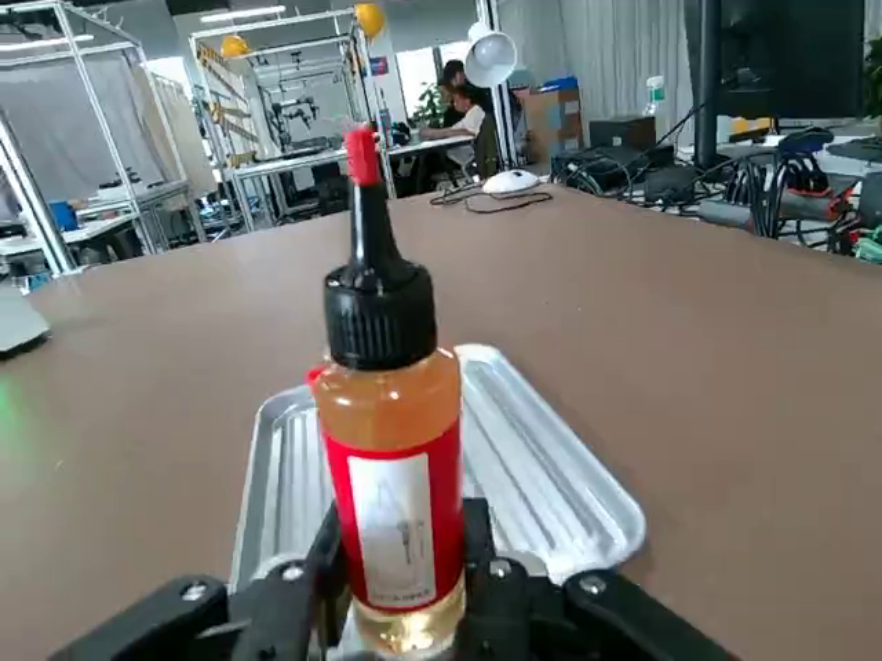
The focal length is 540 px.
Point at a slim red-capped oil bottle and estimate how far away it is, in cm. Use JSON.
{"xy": [387, 389], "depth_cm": 10.4}
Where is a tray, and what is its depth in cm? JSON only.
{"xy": [558, 508], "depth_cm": 27.6}
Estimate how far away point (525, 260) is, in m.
0.716
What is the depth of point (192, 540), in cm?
30.9
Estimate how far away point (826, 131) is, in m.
1.213
